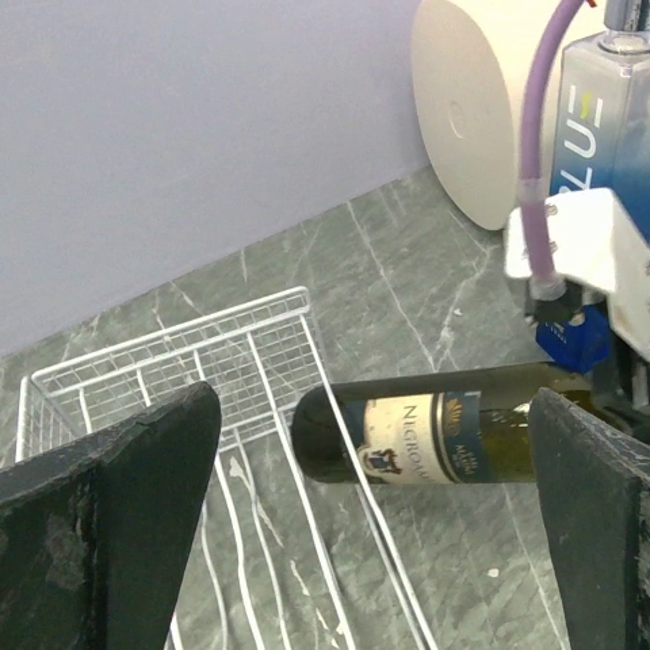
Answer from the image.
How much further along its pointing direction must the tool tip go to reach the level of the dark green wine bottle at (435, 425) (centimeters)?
10.2cm.
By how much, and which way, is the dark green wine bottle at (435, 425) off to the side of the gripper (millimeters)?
Right 29mm.
